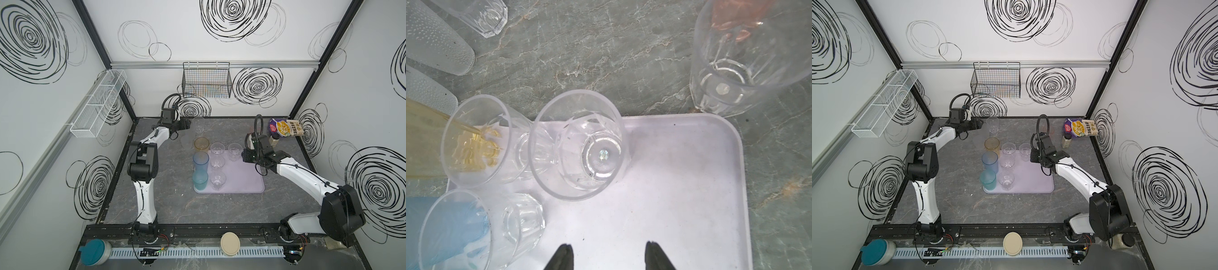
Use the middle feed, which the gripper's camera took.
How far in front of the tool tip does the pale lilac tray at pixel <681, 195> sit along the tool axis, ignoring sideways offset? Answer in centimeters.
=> 9.7 cm
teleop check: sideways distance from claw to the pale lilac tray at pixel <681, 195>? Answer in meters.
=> right by 0.081 m
